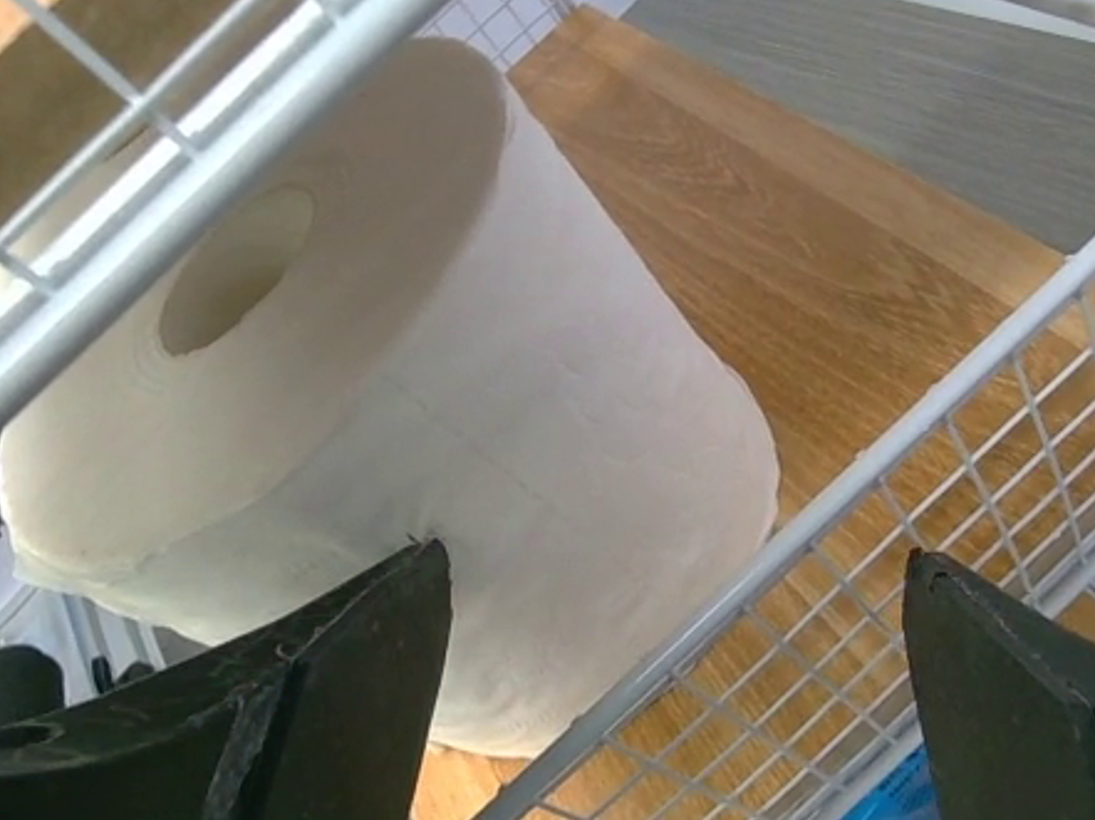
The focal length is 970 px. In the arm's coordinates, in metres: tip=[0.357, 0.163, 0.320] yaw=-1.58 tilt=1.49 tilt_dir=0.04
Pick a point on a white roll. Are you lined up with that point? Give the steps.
White roll: at (417, 343)
Where the gripper would land if lowered straight down: (669, 569)
Offset right in the picture ≈ -0.015 m
Offset up in the picture ≈ 0.016 m
Picture right, in the arm's axes = (cos(yaw), sin(yaw)) = (cos(-1.58), sin(-1.58)) = (-0.009, -1.000)
Picture up, in the arm's axes = (-sin(yaw), cos(yaw)) = (1.000, -0.009)
Move = offset right × picture right + offset up × picture up = -0.015 × (-0.009, -1.000) + 0.016 × (1.000, -0.009) = (0.016, 0.015) m
New position = tip + move = (0.357, 0.163) + (0.016, 0.015) = (0.373, 0.178) m
Length of the move = √(0.016² + 0.015²) = 0.022 m
Lined up (within 0.02 m)? 0.022 ≥ 0.02, so no
